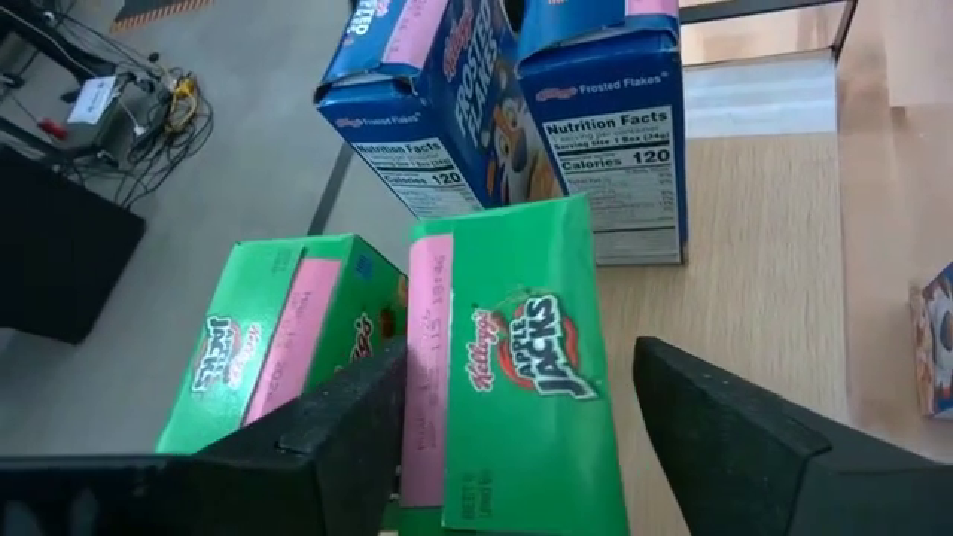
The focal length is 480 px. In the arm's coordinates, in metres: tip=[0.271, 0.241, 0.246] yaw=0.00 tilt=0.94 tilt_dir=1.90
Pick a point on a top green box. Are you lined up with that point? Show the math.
Top green box: at (520, 371)
Spot straight below the gripper: (525, 356)
Offset right in the image: about 0.004 m
Offset up in the image: about -0.008 m
Image right, in the arm's axes = (cos(yaw), sin(yaw)) = (cos(0.00), sin(0.00)) = (1.000, 0.000)
Image up, in the arm's axes = (-sin(yaw), cos(yaw)) = (0.000, 1.000)
Move = offset right * image right + offset up * image up = 0.004 * (1.000, 0.000) + (-0.008) * (0.000, 1.000) = (0.004, -0.008) m
New position = tip + move = (0.271, 0.241) + (0.004, -0.008) = (0.275, 0.233) m
Length of the move = sqrt(0.004^2 + (-0.008)^2) = 0.009 m
Lined up (within 0.02 m)? 0.009 < 0.02, so yes
